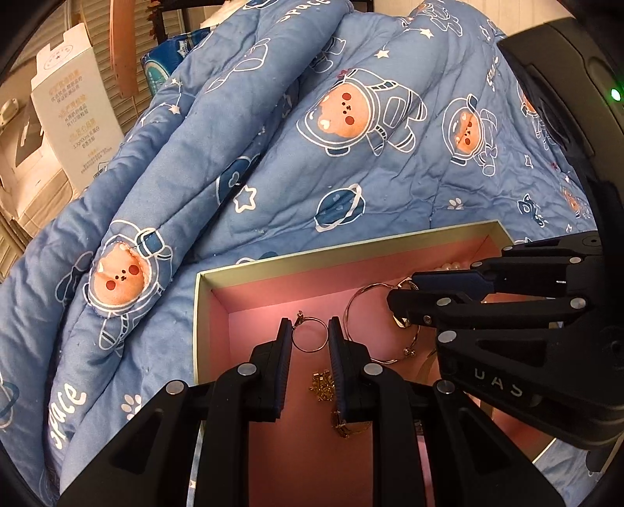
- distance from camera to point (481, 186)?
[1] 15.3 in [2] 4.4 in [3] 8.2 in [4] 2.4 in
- 3
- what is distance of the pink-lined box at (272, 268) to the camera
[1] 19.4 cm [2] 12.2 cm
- 2
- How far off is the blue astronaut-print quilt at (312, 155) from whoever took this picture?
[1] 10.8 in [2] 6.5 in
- 2
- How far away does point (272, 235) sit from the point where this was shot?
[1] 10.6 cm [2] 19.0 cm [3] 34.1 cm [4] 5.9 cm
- 2
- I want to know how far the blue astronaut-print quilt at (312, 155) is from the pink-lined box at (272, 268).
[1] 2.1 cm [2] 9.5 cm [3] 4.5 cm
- 2
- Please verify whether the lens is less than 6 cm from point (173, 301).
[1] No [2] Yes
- 1
